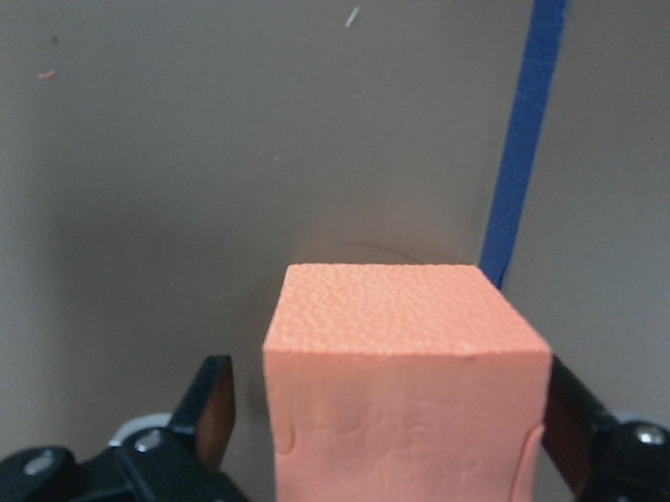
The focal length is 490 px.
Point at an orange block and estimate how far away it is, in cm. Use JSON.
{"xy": [405, 371], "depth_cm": 9.7}
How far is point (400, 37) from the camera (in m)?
0.140
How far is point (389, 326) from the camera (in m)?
0.108
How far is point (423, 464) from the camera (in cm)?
10.2
